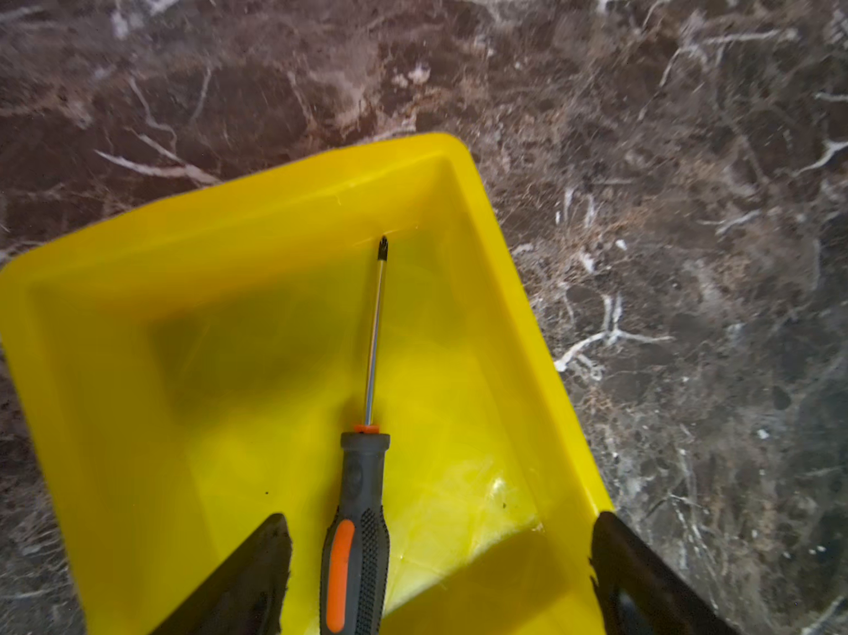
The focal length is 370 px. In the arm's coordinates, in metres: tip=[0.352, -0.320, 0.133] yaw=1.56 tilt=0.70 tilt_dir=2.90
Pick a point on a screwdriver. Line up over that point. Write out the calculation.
Screwdriver: pixel (355, 554)
Going straight down, the gripper lands at: (397, 469)
Gap right in the picture ≈ -0.020 m
Gap up in the picture ≈ -0.025 m
Picture right, in the arm's axes = (cos(yaw), sin(yaw)) = (cos(1.56), sin(1.56)) = (0.011, 1.000)
Picture up, in the arm's axes = (-sin(yaw), cos(yaw)) = (-1.000, 0.011)
Move = gap right * picture right + gap up * picture up = -0.020 * (0.011, 1.000) + (-0.025) * (-1.000, 0.011) = (0.025, -0.020) m
Target = tip + move = (0.352, -0.320) + (0.025, -0.020) = (0.377, -0.340) m
Length of the move = sqrt(0.025^2 + (-0.020)^2) = 0.032 m
Already lined up (within 0.02 m)? 0.032 >= 0.02, so no
